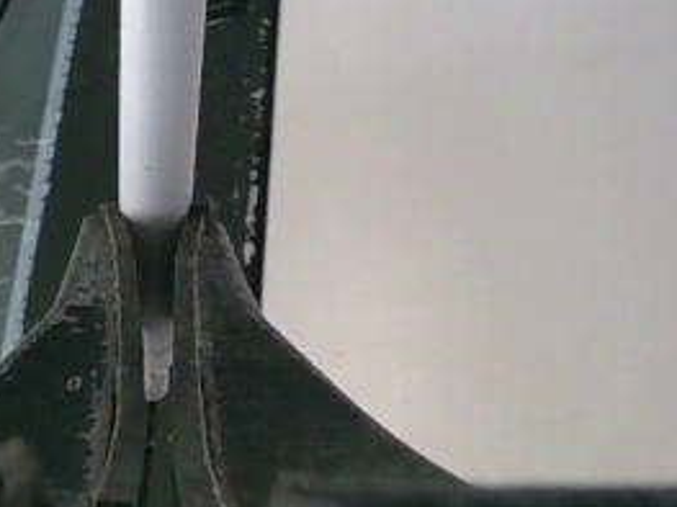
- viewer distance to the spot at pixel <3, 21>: 619 millimetres
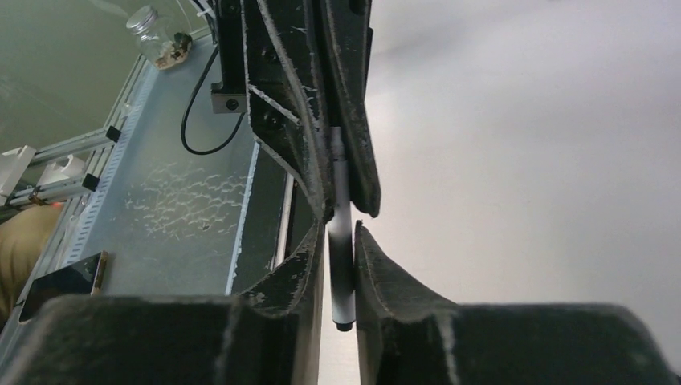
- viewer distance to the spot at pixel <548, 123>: 385 millimetres
